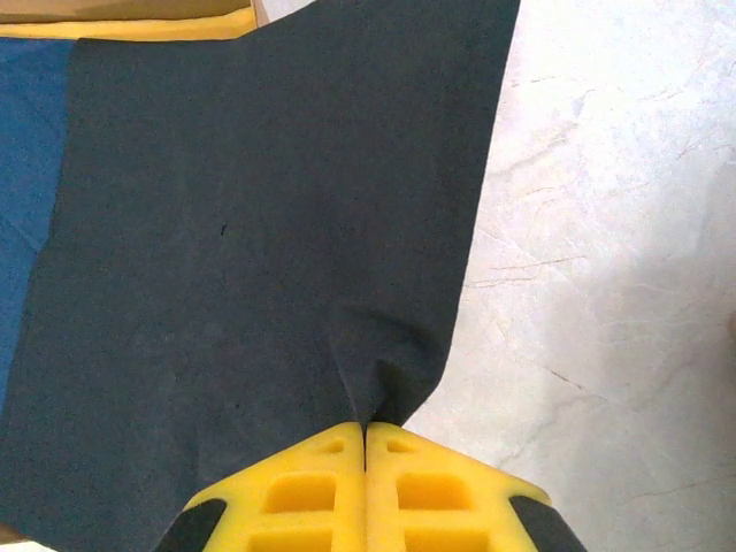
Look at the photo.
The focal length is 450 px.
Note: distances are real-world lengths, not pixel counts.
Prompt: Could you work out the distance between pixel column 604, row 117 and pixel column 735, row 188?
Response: Just about 76 mm.

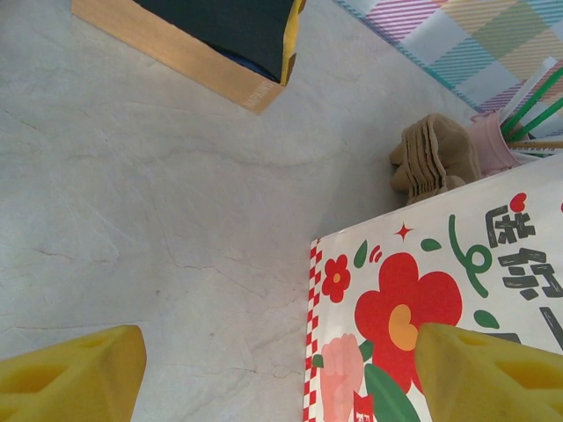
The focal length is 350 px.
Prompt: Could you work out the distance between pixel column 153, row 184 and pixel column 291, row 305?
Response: Just about 181 mm.

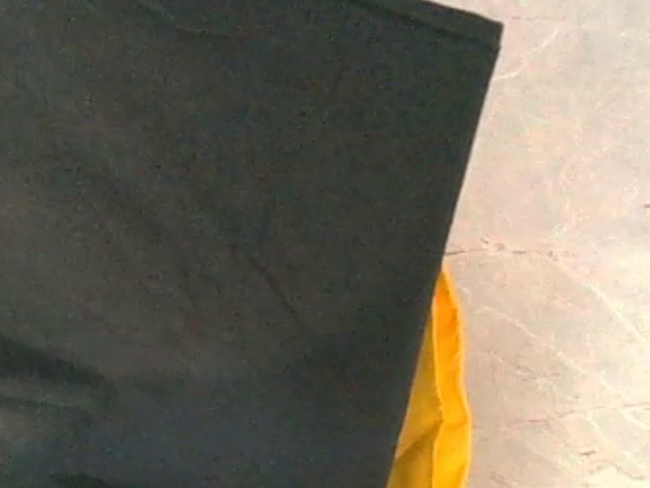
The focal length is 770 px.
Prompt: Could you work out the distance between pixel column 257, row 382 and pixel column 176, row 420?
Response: Just about 17 mm.

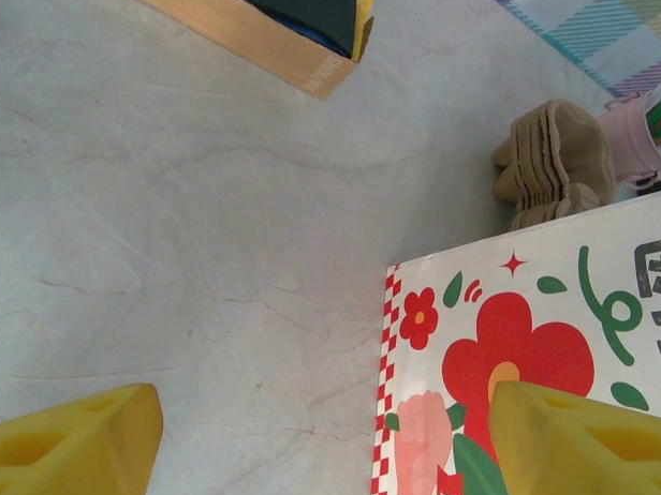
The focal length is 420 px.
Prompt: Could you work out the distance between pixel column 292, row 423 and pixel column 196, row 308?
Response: Just about 108 mm.

